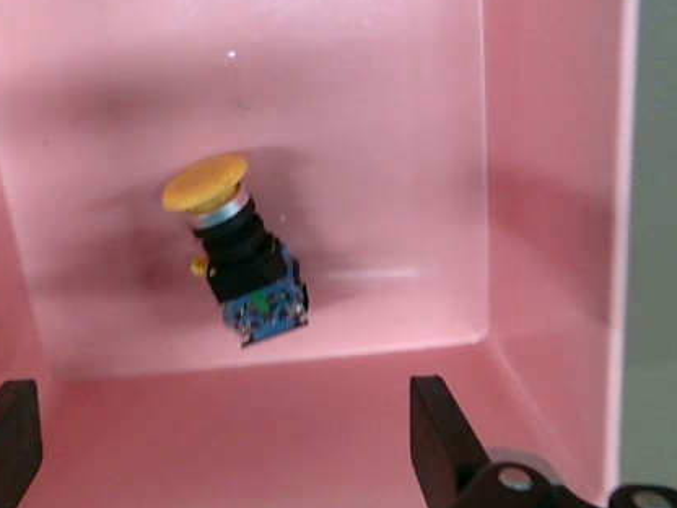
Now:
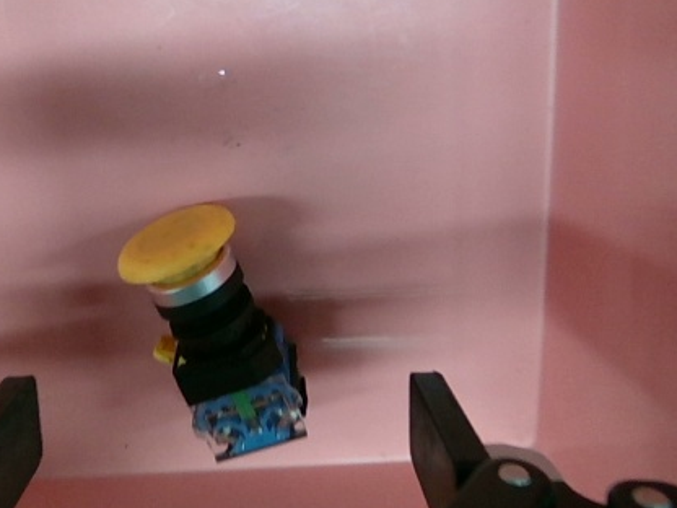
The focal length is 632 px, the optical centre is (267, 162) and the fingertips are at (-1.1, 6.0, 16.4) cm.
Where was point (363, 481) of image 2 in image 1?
[356, 369]
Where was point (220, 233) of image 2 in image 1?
[237, 172]
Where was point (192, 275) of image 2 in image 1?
[217, 204]
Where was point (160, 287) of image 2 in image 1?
[193, 214]
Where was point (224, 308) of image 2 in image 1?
[242, 228]
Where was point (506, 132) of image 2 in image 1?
[451, 92]
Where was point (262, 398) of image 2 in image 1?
[274, 295]
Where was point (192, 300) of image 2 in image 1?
[218, 223]
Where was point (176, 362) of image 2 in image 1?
[208, 272]
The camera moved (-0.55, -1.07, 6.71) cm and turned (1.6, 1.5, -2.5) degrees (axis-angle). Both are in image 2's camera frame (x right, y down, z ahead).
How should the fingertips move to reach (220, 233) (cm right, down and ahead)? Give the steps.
Match in image 1: (237, 172)
Lens distortion: small
With the camera's turn undone = (237, 172) rotated by (-1.6, -1.5, 2.5) degrees = (220, 188)
Shift in y = 188 - 233 = -45 px
Pixels from centre = 188 - 162 = 26 px
Depth = (focal length * move down - pixels from centre * move ahead) / shift = (632 * (-1.07) - 26 * 6.71) / (-45) = (-676.24 - 174.46) / (-45) = -850.7 / (-45) = 18.9 cm
Right of the camera = (x - centre x) * depth / focal length = (220 - 267) * 18.9 / 632 = -1.4 cm
Down from the camera = (y - centre y) * depth / focal length = (233 - 162) * 18.9 / 632 = 2.1 cm
From the fingertips = (right, down, depth) - fingertips = (-1.4, 2.1, 18.9) - (-1.1, 6.0, 16.4) = (-0.3, -3.9, 2.5) cm
Between the fingers? no
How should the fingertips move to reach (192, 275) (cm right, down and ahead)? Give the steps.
Match in image 1: (217, 204)
Lens distortion: small
With the camera's turn undone = (217, 204) rotated by (-1.6, -1.5, 2.5) degrees = (198, 219)
Shift in y = 219 - 275 = -56 px
Pixels from centre = 219 - 162 = 57 px
Depth = (focal length * move down - pixels from centre * move ahead) / shift = (632 * (-1.07) - 57 * 6.71) / (-56) = (-676.24 - 382.47) / (-56) = -1058.71 / (-56) = 18.9 cm
Right of the camera = (x - centre x) * depth / focal length = (192 - 267) * 18.9 / 632 = -2.2 cm
Down from the camera = (y - centre y) * depth / focal length = (275 - 162) * 18.9 / 632 = 3.4 cm
From the fingertips = (right, down, depth) - fingertips = (-2.2, 3.4, 18.9) - (-1.1, 6.0, 16.4) = (-1.1, -2.6, 2.5) cm
Between the fingers? no
